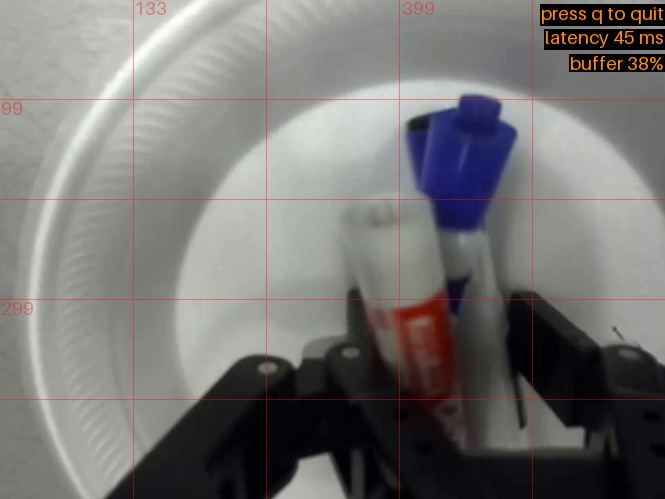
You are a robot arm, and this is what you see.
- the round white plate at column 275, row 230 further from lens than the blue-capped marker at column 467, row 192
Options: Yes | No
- Yes
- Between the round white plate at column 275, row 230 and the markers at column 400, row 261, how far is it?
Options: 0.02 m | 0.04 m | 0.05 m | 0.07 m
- 0.05 m
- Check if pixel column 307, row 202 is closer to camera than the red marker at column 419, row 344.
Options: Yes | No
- No
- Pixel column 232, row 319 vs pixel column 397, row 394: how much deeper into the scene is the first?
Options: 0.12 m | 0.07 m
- 0.07 m
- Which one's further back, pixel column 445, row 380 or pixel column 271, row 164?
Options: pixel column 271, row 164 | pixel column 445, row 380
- pixel column 271, row 164
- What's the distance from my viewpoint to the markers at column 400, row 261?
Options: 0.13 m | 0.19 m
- 0.13 m
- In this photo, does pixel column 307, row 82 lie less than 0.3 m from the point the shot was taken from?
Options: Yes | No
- Yes
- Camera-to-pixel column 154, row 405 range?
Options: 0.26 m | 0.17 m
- 0.17 m
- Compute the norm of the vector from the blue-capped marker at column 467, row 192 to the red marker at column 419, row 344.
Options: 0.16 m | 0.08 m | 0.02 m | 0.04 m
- 0.04 m
